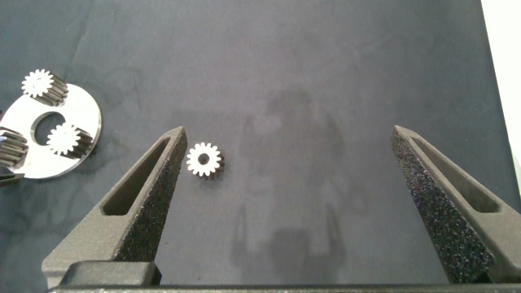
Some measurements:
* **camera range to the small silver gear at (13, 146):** 33.6 cm.
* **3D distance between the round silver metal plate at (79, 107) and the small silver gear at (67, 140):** 6.2 cm.
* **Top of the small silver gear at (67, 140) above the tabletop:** 3.3 cm.
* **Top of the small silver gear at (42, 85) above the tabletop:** 3.6 cm.
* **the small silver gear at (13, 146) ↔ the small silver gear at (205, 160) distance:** 24.7 cm.
